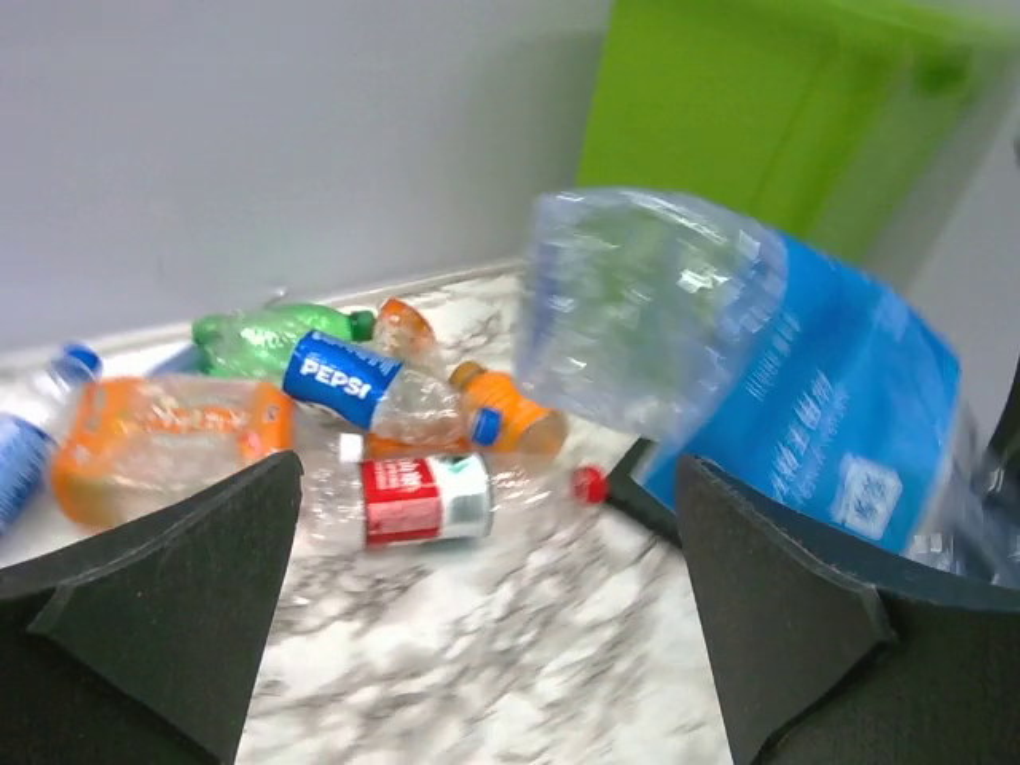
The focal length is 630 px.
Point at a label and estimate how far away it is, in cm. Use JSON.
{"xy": [338, 375], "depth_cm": 46.3}
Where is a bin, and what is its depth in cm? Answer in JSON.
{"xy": [799, 112], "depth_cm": 45.9}
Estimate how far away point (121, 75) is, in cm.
45.9
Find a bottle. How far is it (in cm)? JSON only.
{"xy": [40, 402], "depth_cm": 53.3}
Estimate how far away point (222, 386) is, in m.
0.477
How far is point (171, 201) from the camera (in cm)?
53.1
